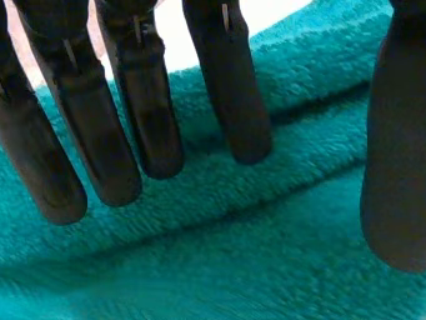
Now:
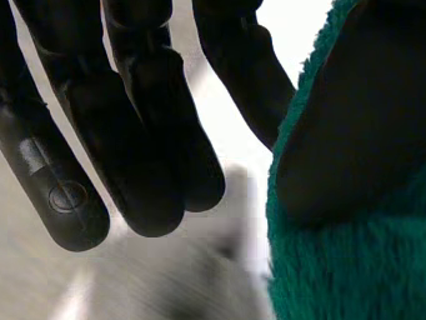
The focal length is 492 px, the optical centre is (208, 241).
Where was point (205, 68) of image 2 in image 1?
hidden
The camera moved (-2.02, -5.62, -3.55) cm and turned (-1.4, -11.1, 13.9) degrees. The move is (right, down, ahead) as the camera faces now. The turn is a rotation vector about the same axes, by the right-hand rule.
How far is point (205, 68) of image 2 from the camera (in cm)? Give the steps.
In image 1: hidden, so can't triangulate
Depth by eye ≈ 66.6 cm
